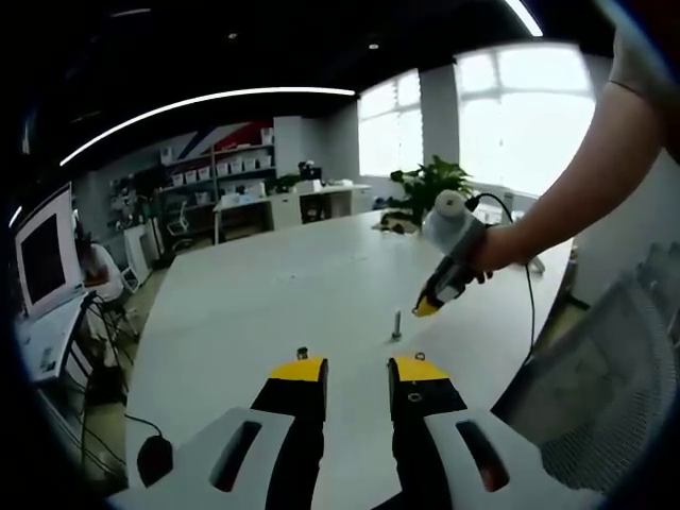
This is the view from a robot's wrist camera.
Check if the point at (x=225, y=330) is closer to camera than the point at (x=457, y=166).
Yep.
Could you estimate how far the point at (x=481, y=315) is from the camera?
44.3 centimetres.
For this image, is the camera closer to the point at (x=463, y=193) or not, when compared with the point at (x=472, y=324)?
Nope.
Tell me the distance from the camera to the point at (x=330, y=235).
105.4 centimetres.
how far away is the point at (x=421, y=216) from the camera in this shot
93.9 centimetres.
